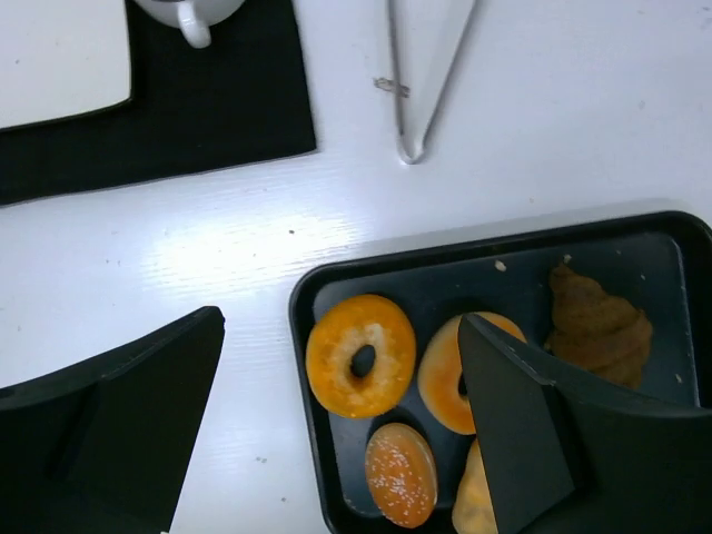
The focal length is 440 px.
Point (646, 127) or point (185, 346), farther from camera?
Point (646, 127)
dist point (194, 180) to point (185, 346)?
Roughly 28.0 cm
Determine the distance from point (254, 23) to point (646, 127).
Roughly 33.2 cm
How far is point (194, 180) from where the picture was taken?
Roughly 36.8 cm
